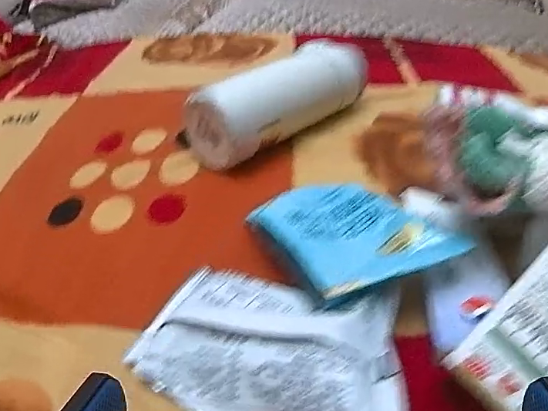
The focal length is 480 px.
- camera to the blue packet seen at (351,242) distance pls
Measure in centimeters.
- It's about 24.5 cm away.
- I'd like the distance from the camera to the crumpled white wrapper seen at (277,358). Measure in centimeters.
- Around 19.3 cm.
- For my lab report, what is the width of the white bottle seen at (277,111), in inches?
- Just about 2.4 in.
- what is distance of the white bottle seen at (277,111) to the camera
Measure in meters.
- Depth: 0.341 m.
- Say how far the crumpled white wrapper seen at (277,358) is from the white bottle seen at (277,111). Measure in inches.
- It's about 8.3 in.
